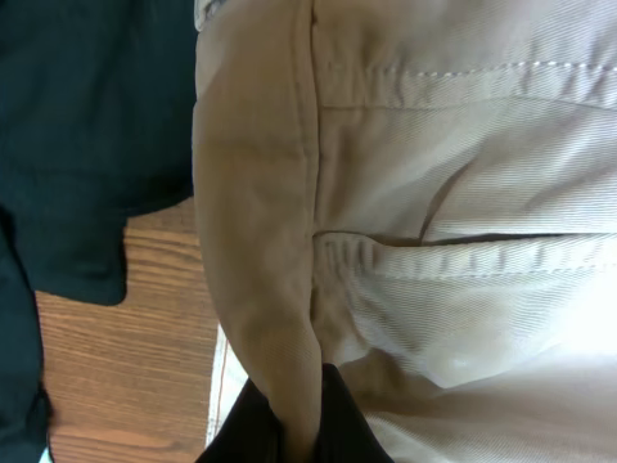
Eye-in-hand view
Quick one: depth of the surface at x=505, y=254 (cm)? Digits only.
17.3
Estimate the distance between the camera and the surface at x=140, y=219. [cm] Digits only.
22.1
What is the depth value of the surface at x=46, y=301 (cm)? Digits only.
25.5
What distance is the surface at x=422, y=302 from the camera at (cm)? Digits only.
17.9
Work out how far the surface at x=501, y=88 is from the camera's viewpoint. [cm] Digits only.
16.1
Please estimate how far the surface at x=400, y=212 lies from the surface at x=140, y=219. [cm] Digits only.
13.5
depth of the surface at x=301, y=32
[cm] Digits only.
16.2
